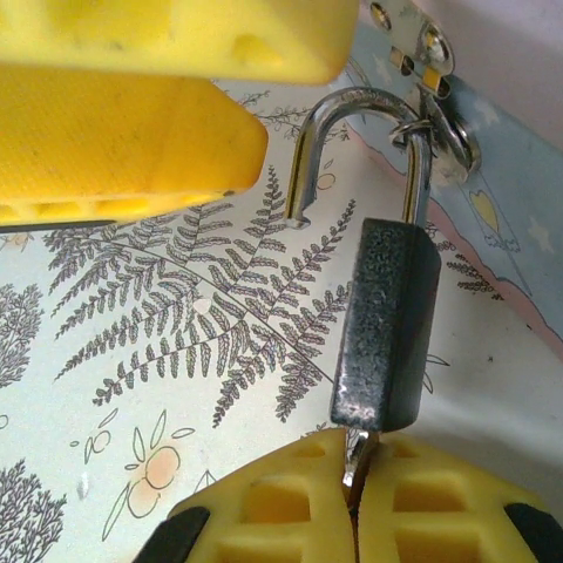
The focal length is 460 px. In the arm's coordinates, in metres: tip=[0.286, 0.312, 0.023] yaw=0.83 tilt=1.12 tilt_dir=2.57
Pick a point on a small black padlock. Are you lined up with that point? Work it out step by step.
Small black padlock: pixel (386, 329)
Spot straight below the gripper: (369, 467)
Offset right in the image ≈ 0.017 m
Offset up in the image ≈ 0.007 m
Image right, in the arm's axes = (cos(yaw), sin(yaw)) = (cos(0.83), sin(0.83)) = (0.675, 0.738)
Image up, in the arm's axes = (-sin(yaw), cos(yaw)) = (-0.738, 0.675)
Move = offset right × image right + offset up × image up = 0.017 × (0.675, 0.738) + 0.007 × (-0.738, 0.675) = (0.006, 0.017) m
Goal = tip + move = (0.286, 0.312) + (0.006, 0.017) = (0.292, 0.329) m
Distance to move = √(0.006² + 0.017²) = 0.018 m
Lined up (within 0.02 m)? 0.018 < 0.02, so yes
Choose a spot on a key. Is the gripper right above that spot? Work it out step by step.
Key: pixel (358, 448)
Spot straight below the gripper: (369, 467)
Offset right in the image ≈ 0.007 m, ignoring height (the point only appears left of the landing spot because of the viewpoint)
Offset up in the image ≈ -0.005 m, ignoring height (the point only appears above the landing spot because of the viewpoint)
Image right, in the arm's axes = (cos(yaw), sin(yaw)) = (cos(0.83), sin(0.83)) = (0.675, 0.738)
Image up, in the arm's axes = (-sin(yaw), cos(yaw)) = (-0.738, 0.675)
Move = offset right × image right + offset up × image up = 0.007 × (0.675, 0.738) + (-0.005) × (-0.738, 0.675) = (0.008, 0.002) m
Goal = tip + move = (0.286, 0.312) + (0.008, 0.002) = (0.294, 0.314) m
Distance to move = √(0.008² + 0.002²) = 0.008 m
Lined up (within 0.02 m)? 0.008 < 0.02, so yes
